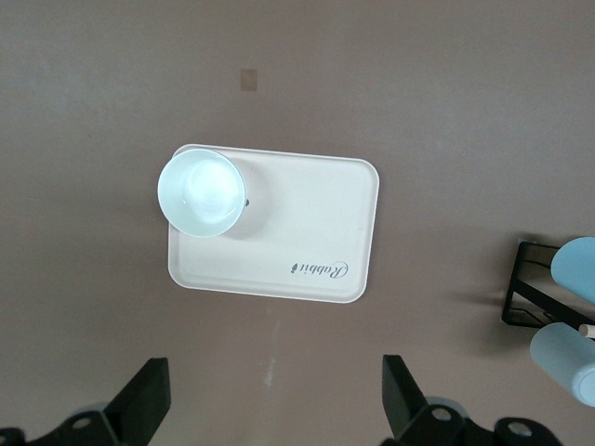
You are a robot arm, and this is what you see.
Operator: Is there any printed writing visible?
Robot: Yes, there is some printed writing in view.
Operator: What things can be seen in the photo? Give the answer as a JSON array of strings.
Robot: ["white tray", "light blue cups", "black rack", "black gripper fingers", "brownish-grey surface"]
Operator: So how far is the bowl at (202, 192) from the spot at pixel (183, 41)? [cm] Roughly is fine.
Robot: 21
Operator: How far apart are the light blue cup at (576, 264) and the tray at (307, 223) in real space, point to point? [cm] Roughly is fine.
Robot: 35
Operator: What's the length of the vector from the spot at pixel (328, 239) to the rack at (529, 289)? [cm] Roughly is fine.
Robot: 29
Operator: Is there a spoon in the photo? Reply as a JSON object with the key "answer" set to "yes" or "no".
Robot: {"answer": "no"}
